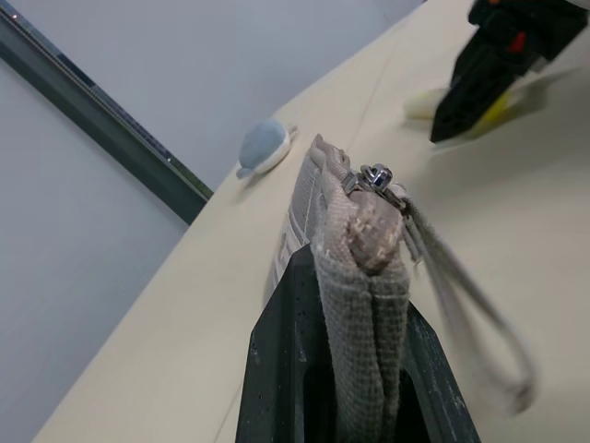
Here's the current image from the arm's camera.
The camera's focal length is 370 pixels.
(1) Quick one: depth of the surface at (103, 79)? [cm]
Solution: 86.5 cm
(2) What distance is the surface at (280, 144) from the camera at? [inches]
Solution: 21.3 in
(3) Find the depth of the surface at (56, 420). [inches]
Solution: 17.8 in
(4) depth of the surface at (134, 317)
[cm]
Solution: 51.5 cm
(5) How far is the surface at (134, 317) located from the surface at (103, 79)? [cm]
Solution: 63.7 cm
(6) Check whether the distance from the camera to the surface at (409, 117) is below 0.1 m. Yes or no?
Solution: No
